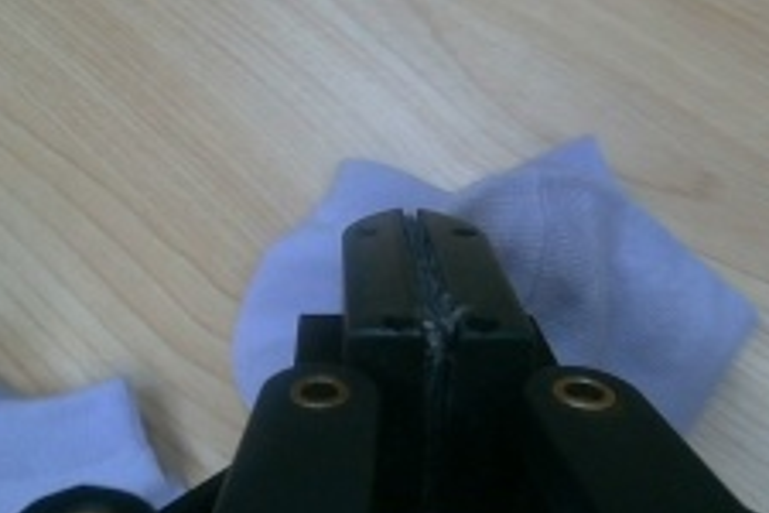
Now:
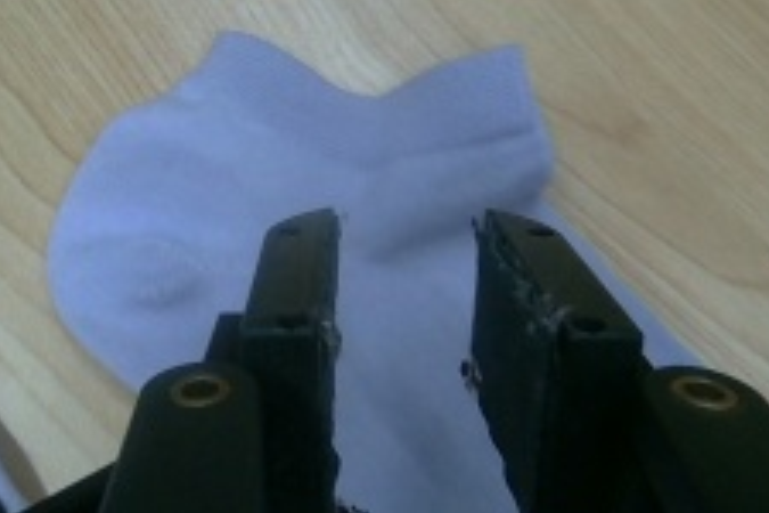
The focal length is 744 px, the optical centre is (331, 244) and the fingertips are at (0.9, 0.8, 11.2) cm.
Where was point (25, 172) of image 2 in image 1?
[202, 317]
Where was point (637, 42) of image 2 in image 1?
[693, 107]
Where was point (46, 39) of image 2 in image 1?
[197, 206]
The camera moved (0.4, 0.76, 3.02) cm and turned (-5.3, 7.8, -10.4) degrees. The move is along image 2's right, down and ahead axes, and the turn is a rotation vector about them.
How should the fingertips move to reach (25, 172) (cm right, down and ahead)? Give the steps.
Match in image 1: (202, 317)
Lens distortion: small
Corrected for the turn = (202, 317) rotated by (5.3, -7.8, 10.4) degrees = (90, 215)
Parallax in x = 90 - 25 = 65 px
Pixels from centre = 90 - 331 = -241 px
Depth = (focal length · move right - pixels from centre · move ahead) / parallax = (744 · 0.4 - (-241) · 3.02) / 65 = (297.6 - (-727.82)) / 65 = 1025.42 / 65 = 15.8 cm
Right of the camera = (x - centre x) · depth / focal length = (25 - 331) · 15.8 / 744 = -6.5 cm
Down from the camera = (y - centre y) · depth / focal length = (172 - 244) · 15.8 / 744 = -1.5 cm
From the fingertips = (right, down, depth) - fingertips = (-6.5, -1.5, 15.8) - (0.9, 0.8, 11.2) = (-7.4, -2.3, 4.6) cm
Between the fingers? no
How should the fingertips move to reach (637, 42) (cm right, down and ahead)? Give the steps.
Match in image 1: (693, 107)
Lens distortion: small
Corrected for the turn = (693, 107) rotated by (5.3, -7.8, 10.4) degrees = (604, 101)
Parallax in y = 101 - 42 = 59 px
Pixels from centre = 101 - 244 = -143 px
Depth = (focal length · move down - pixels from centre · move ahead) / parallax = (744 · 0.76 - (-143) · 3.02) / 59 = (565.44 - (-431.86)) / 59 = 997.3 / 59 = 16.9 cm
Right of the camera = (x - centre x) · depth / focal length = (637 - 331) · 16.9 / 744 = 7.0 cm
Down from the camera = (y - centre y) · depth / focal length = (42 - 244) · 16.9 / 744 = -4.6 cm
From the fingertips = (right, down, depth) - fingertips = (7.0, -4.6, 16.9) - (0.9, 0.8, 11.2) = (6.1, -5.4, 5.7) cm
Between the fingers? no
